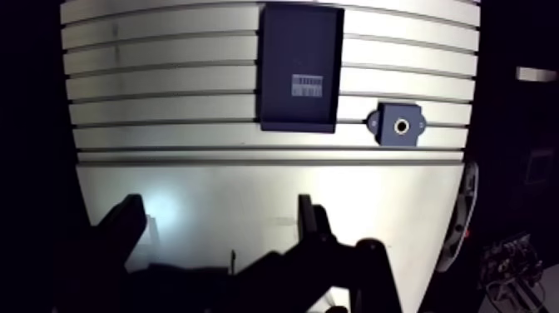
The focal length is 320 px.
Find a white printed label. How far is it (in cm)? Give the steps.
Pixel: (305, 84)
Opposite edges: (292, 85), (322, 86)
Size in pixels = sqrt((322 - 292)^2 + (86 - 85)^2) = 30 px
Physical size ≈ 5.0 cm
Depth = focal length * physical size / size in pixels = 320 * 5.0 / 30 = 53.3 cm
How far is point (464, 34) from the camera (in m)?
0.488
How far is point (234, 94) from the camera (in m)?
0.531
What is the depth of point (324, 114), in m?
0.538
